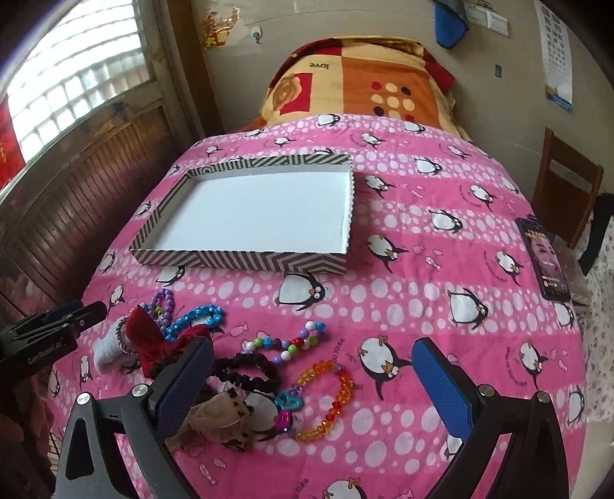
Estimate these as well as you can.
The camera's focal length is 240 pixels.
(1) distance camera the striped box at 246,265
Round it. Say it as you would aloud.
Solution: Twenty-seven centimetres
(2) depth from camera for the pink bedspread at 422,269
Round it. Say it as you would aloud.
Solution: Twenty-six centimetres
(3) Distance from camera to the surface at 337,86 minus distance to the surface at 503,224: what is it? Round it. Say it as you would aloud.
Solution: Nineteen centimetres
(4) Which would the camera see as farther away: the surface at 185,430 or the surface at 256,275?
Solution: The surface at 256,275
